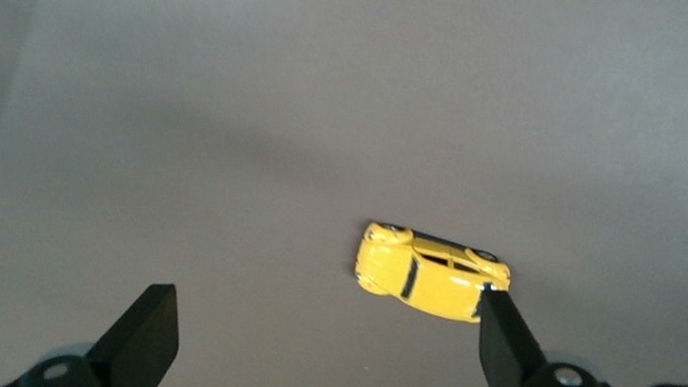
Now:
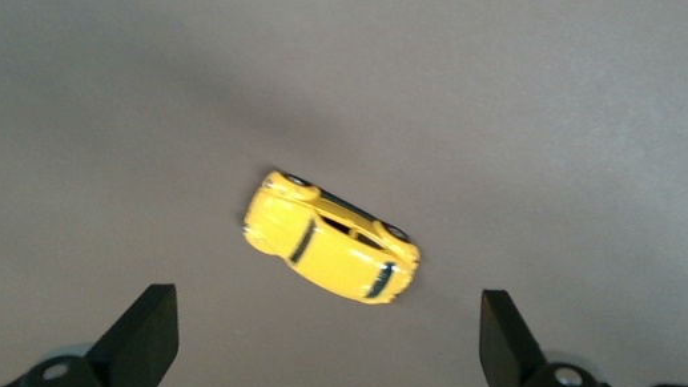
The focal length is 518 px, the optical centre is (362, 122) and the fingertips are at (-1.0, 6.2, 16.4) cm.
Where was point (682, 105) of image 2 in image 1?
out of view
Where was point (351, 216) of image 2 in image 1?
[445, 248]
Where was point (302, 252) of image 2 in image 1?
[411, 287]
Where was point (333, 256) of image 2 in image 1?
[438, 286]
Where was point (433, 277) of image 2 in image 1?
[526, 289]
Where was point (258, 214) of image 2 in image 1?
[367, 262]
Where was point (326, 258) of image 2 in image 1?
[432, 289]
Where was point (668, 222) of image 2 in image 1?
out of view
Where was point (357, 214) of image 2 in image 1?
[449, 246]
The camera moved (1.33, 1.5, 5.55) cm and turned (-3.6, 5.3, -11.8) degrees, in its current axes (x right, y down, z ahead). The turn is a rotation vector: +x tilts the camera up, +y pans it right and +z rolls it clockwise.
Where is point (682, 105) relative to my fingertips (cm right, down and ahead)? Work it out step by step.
In image 1: out of view, so can't triangulate
Depth ~ 29.9 cm
Right of the camera ~ 18.7 cm
Down from the camera ~ -1.0 cm
Offset = (right, down, depth) - fingertips = (18.7, -1.0, 29.9) - (-1.0, 6.2, 16.4) = (19.7, -7.2, 13.5) cm
Between the fingers? no
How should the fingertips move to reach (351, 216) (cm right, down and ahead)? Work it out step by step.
In image 1: (445, 248)
Lens distortion: small
Without the rotation = (445, 248) rotated by (3.6, -5.3, 11.8) degrees = (372, 222)
Shift in x = 372 - 351 = 21 px
Pixels from centre = 372 - 362 = 10 px
Depth = (focal length * move right - pixels from centre * move ahead) / shift = (518 * 1.33 - 10 * 5.55) / 21 = (688.94 - 55.5) / 21 = 633.44 / 21 = 30.2 cm
Right of the camera = (x - centre x) * depth / focal length = (351 - 362) * 30.2 / 518 = -0.6 cm
Down from the camera = (y - centre y) * depth / focal length = (216 - 122) * 30.2 / 518 = 5.5 cm
Offset = (right, down, depth) - fingertips = (-0.6, 5.5, 30.2) - (-1.0, 6.2, 16.4) = (0.4, -0.7, 13.8) cm
Between the fingers? no
